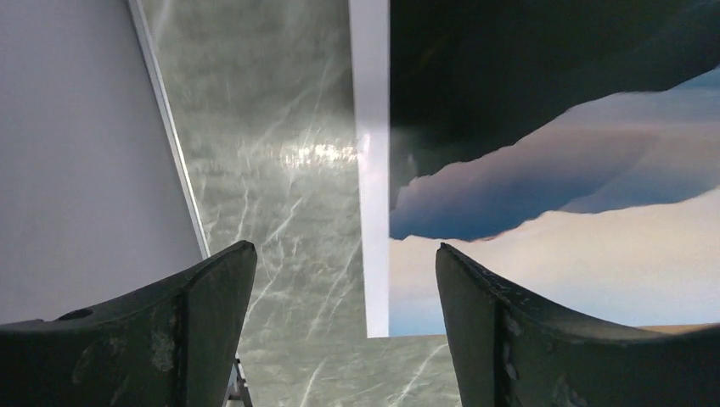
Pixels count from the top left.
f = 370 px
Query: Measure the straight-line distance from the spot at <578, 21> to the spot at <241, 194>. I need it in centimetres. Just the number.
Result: 18.4
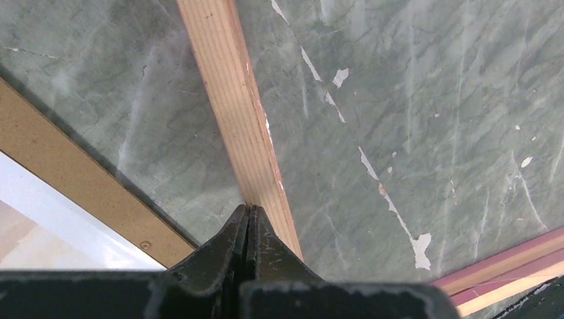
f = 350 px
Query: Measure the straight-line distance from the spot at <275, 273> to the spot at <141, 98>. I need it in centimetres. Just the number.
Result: 9.3
